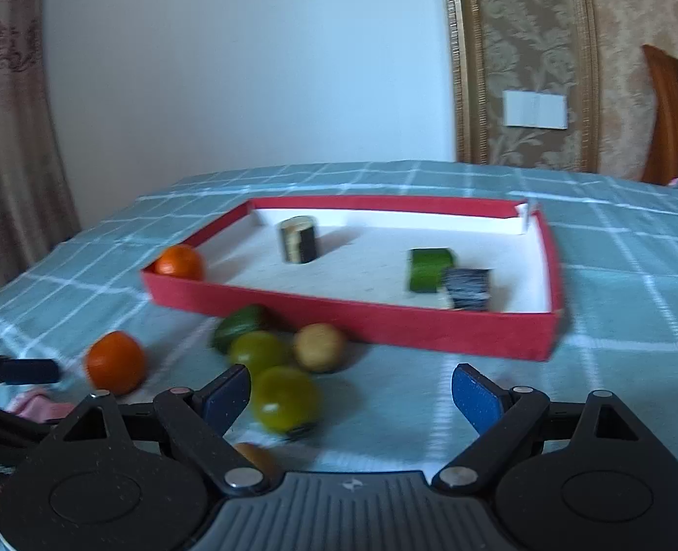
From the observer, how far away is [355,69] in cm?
80.5

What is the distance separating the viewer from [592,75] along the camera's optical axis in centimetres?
66.2

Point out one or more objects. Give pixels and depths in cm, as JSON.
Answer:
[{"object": "red tray", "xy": [355, 321], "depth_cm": 21.2}]

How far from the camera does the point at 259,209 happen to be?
422mm

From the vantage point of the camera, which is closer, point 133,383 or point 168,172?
point 133,383

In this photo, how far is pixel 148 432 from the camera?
0.077 meters

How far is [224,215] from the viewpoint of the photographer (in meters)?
0.381

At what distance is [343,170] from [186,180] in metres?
0.395

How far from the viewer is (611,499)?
0.040 metres

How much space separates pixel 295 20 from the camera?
2.460ft

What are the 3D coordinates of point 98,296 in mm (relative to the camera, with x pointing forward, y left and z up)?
(326, 255, -21)

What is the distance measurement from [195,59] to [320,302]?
3.038 ft

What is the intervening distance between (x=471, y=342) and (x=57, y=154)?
131.8cm

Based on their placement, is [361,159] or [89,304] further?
[361,159]

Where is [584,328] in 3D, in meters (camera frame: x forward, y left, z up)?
(0.204, -0.165, -0.035)

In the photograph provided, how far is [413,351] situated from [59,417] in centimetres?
22.3

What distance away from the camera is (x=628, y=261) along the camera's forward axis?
10.56 inches

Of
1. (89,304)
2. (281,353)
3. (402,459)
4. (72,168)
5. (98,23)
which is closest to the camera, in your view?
(402,459)
